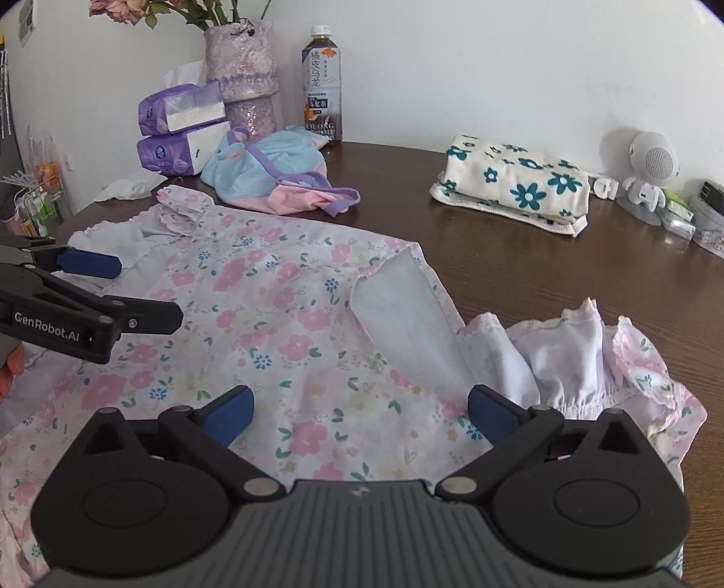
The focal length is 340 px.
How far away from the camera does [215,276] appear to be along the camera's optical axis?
0.233 meters

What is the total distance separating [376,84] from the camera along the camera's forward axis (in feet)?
1.567

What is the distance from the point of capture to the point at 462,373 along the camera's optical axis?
171mm

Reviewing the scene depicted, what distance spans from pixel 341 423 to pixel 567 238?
287 mm

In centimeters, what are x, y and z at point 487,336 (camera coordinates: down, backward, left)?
(1.5, -16.7, -6.3)

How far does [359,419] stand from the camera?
153mm

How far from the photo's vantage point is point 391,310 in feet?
0.680

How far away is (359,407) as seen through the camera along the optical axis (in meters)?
0.158

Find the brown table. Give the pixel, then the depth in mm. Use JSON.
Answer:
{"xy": [543, 272], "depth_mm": 249}

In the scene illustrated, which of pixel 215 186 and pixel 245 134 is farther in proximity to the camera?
pixel 245 134

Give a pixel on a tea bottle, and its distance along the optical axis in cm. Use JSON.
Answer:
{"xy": [322, 86], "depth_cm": 45.1}

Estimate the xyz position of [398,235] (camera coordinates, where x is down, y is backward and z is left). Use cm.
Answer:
(-6.0, -28.7, -2.9)

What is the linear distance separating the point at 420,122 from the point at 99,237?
48.6cm

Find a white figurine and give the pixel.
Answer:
(647, 172)

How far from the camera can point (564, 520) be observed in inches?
1.59

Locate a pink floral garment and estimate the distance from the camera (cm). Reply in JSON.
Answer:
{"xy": [281, 290], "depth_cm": 21.8}

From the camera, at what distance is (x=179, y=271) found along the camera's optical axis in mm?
236

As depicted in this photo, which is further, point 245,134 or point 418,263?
point 245,134

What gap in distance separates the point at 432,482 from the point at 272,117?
624mm

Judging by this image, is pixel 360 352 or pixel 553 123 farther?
pixel 553 123

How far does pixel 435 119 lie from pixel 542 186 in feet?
0.902
